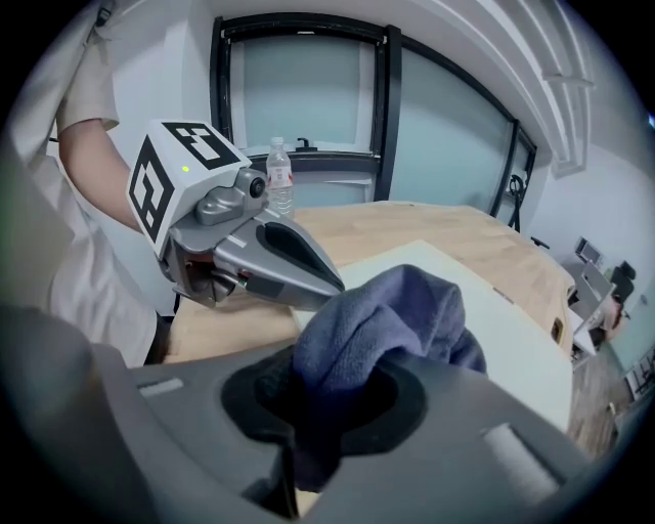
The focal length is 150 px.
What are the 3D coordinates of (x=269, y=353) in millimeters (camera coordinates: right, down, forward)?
(-32, 50, 74)

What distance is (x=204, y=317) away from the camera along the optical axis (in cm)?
18.8

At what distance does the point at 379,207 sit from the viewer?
58.4 cm

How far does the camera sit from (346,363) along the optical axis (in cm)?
6.2

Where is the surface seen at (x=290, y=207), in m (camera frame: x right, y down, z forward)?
(-0.105, -0.147, 0.411)

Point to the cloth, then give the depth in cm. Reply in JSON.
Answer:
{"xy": [379, 328], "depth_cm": 7.3}

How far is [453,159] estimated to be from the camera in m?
0.919

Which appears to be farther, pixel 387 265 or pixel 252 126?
pixel 252 126

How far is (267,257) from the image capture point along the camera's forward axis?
10.5 centimetres

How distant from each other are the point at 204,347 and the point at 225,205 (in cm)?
18.8

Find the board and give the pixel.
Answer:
[512, 338]

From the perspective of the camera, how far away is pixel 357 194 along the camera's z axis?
3.218 feet

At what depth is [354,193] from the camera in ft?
3.188

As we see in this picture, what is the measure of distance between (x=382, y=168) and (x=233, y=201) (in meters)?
0.960

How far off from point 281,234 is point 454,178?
5.216 feet

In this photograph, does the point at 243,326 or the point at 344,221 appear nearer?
the point at 243,326

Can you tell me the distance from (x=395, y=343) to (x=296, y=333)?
0.145m

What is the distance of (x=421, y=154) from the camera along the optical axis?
0.869m

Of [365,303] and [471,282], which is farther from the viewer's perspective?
[471,282]
